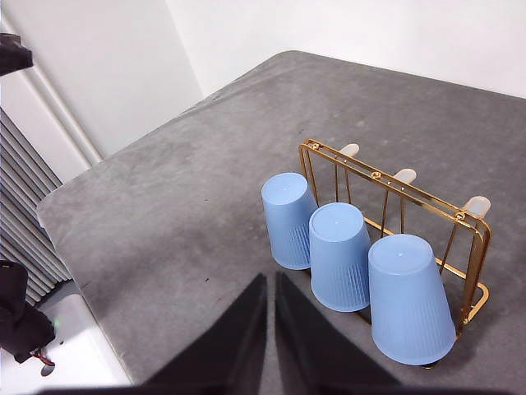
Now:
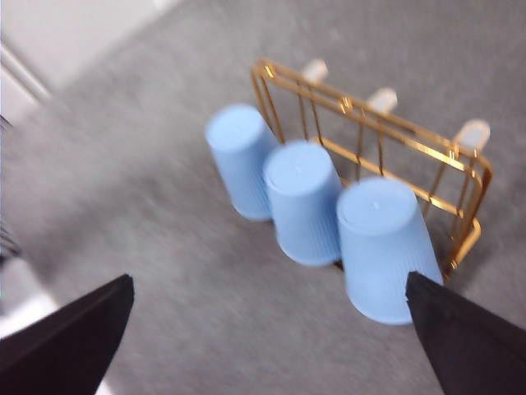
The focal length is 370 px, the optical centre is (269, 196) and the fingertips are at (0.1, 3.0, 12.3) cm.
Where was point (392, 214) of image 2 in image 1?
[413, 260]
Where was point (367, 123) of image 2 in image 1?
[392, 189]
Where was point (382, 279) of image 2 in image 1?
[405, 318]
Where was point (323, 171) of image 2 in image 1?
[357, 223]
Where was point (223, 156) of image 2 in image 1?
[273, 209]
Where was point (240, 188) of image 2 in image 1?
[283, 240]
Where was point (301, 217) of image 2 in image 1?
[336, 263]
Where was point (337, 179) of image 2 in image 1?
[367, 235]
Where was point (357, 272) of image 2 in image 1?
[384, 313]
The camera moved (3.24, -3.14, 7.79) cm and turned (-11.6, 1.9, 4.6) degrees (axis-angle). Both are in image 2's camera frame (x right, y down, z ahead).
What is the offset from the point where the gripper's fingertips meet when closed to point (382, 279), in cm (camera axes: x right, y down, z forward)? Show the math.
Match in image 1: (405, 318)
Lens distortion: small
With the camera's turn undone = (405, 318) rotated by (11.6, -1.9, -4.6) degrees = (392, 228)
Shift in y = 228 - 279 = -51 px
Pixels from centre = 228 - 196 = 32 px
Depth = (focal length × move down - pixels from centre × move ahead) / shift = (370 × (-3.14) - 32 × 7.79) / (-51) = (-1161.8 - 249.28) / (-51) = -1411.08 / (-51) = 27.7 cm
Right of the camera = (x - centre x) × depth / focal length = (382 - 269) × 27.7 / 370 = 8.5 cm
Down from the camera = (y - centre y) × depth / focal length = (279 - 196) × 27.7 / 370 = 6.2 cm
Offset = (right, down, depth) - fingertips = (8.5, 6.2, 27.7) - (0.1, 3.0, 12.3) = (8.4, 3.2, 15.4) cm
Between the fingers? no
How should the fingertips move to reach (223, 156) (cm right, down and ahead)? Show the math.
Match in image 1: (273, 209)
Lens distortion: small
With the camera's turn undone = (273, 209) rotated by (11.6, -1.9, -4.6) degrees = (259, 134)
Shift in x = 259 - 223 = 36 px
Pixels from centre = 259 - 269 = -10 px
Depth = (focal length × move right - pixels from centre × move ahead) / shift = (370 × 3.24 - (-10) × 7.79) / 36 = (1198.8 - (-77.9)) / 36 = 1276.7 / 36 = 35.5 cm
Right of the camera = (x - centre x) × depth / focal length = (223 - 269) × 35.5 / 370 = -4.4 cm
Down from the camera = (y - centre y) × depth / focal length = (156 - 196) × 35.5 / 370 = -3.8 cm
Offset = (right, down, depth) - fingertips = (-4.4, -3.8, 35.5) - (0.1, 3.0, 12.3) = (-4.5, -6.8, 23.2) cm
Between the fingers? no
